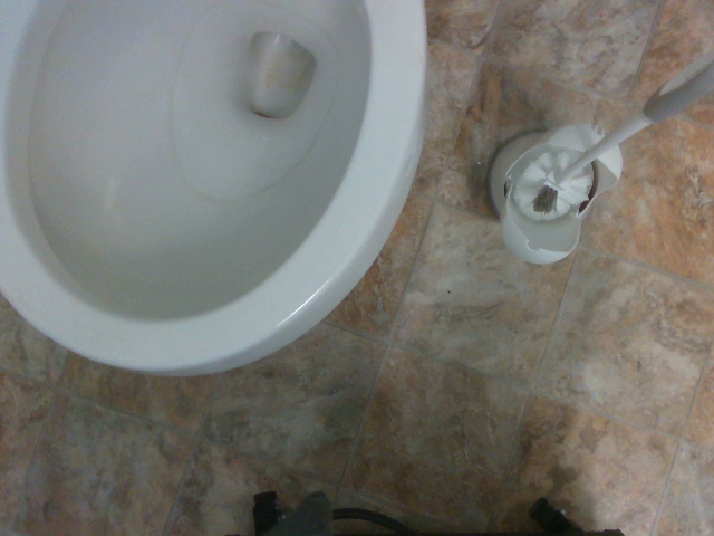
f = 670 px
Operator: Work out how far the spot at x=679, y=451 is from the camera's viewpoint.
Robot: around 856 millimeters
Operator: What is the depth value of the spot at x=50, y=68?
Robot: around 578 millimeters
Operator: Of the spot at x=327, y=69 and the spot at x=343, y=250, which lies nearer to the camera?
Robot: the spot at x=343, y=250
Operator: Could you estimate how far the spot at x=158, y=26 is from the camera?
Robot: around 642 millimeters
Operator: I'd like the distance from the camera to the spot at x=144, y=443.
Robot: around 872 millimeters
